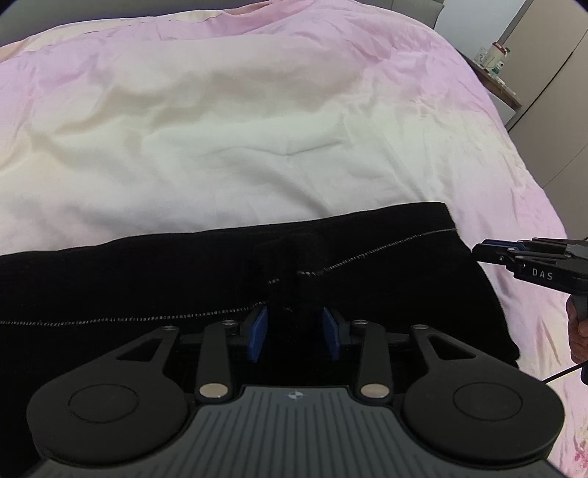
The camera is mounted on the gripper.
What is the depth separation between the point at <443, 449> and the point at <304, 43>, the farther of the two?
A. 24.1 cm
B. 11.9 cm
A
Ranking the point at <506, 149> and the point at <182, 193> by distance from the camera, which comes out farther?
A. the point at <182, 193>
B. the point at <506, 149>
B
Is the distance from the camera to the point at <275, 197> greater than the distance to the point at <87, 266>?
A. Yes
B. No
A
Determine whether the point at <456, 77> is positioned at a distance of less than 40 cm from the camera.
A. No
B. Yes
A
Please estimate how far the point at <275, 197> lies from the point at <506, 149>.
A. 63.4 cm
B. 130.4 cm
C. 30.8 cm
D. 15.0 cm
A
